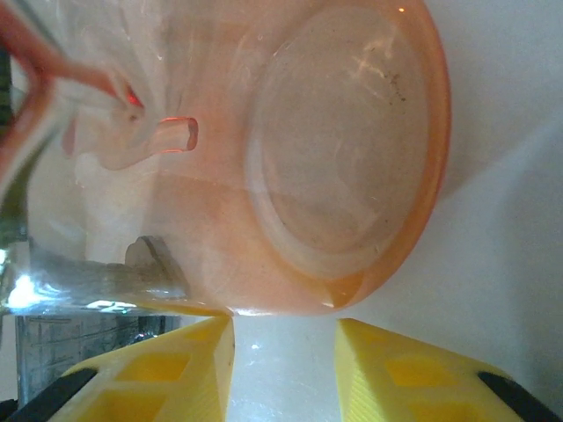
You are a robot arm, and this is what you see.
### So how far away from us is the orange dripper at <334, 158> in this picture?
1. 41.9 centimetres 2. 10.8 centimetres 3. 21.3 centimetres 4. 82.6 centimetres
2

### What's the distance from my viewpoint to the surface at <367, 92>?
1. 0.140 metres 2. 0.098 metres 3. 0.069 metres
2

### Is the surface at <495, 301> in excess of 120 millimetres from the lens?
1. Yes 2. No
2

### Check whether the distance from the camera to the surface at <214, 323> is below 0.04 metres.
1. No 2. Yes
1

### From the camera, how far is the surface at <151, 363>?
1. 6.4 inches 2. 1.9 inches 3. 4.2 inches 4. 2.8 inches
4

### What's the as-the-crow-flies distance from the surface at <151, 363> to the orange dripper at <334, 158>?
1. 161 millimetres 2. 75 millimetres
2

